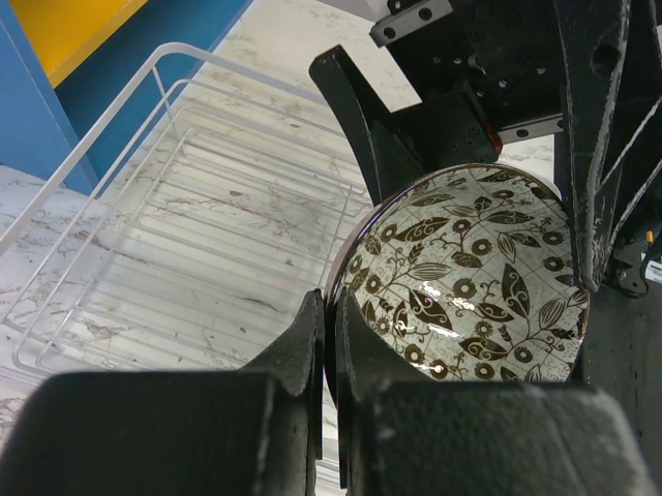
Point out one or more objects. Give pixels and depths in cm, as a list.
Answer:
- bowl (476, 269): 18.3 cm

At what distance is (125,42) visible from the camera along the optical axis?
500 mm

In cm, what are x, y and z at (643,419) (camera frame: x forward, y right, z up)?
(42.0, 32.2, -17.8)

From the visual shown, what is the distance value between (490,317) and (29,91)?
34.8cm

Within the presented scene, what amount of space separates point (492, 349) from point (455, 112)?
0.383 ft

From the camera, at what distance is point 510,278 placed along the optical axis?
0.180 metres

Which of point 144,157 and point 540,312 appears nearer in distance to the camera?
point 540,312

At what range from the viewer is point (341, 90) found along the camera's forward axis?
201mm

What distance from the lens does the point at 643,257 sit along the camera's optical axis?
0.519m

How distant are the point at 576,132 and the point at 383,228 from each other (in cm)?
7.7

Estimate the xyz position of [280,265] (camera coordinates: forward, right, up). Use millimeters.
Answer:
(419, -58, -16)

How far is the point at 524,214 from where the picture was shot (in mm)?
165

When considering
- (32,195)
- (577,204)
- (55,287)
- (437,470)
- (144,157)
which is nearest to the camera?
(437,470)

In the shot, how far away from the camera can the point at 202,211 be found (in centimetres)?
42.8

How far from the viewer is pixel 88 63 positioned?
472 millimetres

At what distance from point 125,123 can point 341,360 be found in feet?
1.507

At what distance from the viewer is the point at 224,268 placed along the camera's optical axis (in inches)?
15.91

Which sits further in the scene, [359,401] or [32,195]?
[32,195]
